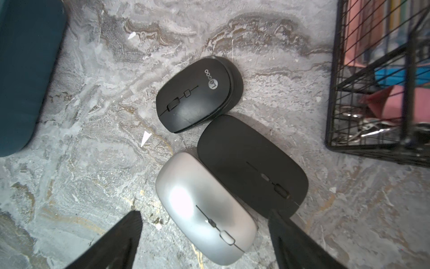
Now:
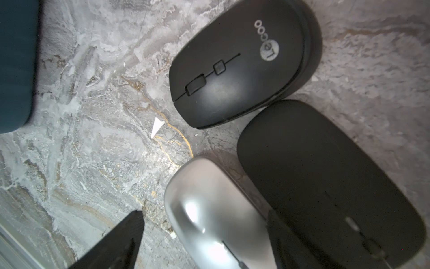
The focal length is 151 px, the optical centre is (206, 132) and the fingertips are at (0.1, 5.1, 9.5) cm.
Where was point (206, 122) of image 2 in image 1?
[181, 127]
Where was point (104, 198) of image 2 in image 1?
[96, 206]
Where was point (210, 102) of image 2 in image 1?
[183, 114]
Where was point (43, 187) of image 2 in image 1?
[30, 208]
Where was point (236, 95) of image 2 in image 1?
[197, 108]
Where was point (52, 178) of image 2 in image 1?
[41, 196]
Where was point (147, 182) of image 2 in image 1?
[136, 183]
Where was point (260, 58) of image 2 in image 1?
[209, 88]
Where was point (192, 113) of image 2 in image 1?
[172, 122]
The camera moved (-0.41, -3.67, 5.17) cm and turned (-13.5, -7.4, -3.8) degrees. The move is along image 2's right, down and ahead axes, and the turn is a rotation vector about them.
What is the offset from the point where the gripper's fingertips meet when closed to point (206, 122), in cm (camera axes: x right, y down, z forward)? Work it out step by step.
In image 1: (181, 127)
Lens distortion: small
Without the rotation = (181, 127) rotated by (13.5, 7.4, 3.8) degrees = (202, 90)
Shift in y = 90 - 122 = -32 px
Pixels from centre = 90 - 132 = -42 px
Depth = (focal length · move down - pixels from centre · move ahead) / shift = (151 · (-3.67) - (-42) · 5.17) / (-32) = (-554.17 - (-217.14)) / (-32) = -337.03 / (-32) = 10.5 cm
Right of the camera = (x - centre x) · depth / focal length = (206 - 206) · 10.5 / 151 = 0.0 cm
Down from the camera = (y - centre y) · depth / focal length = (122 - 132) · 10.5 / 151 = -0.7 cm
From the fingertips = (right, down, depth) - fingertips = (0.0, -0.7, 10.5) - (0.1, 5.1, 9.5) = (-0.1, -5.8, 1.0) cm
Between the fingers? no
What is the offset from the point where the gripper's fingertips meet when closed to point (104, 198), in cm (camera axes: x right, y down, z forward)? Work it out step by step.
In image 1: (96, 206)
Lens distortion: small
Without the rotation = (96, 206) rotated by (13.5, 7.4, 3.8) degrees = (127, 156)
Shift in y = 156 - 198 = -42 px
Pixels from centre = 156 - 132 = 24 px
Depth = (focal length · move down - pixels from centre · move ahead) / shift = (151 · (-3.67) - 24 · 5.17) / (-42) = (-554.17 - 124.08) / (-42) = -678.25 / (-42) = 16.1 cm
Right of the camera ≈ -10.9 cm
Down from the camera ≈ 6.6 cm
From the fingertips = (right, down, depth) - fingertips = (-10.9, 6.6, 16.1) - (0.1, 5.1, 9.5) = (-11.0, 1.5, 6.6) cm
Between the fingers? no
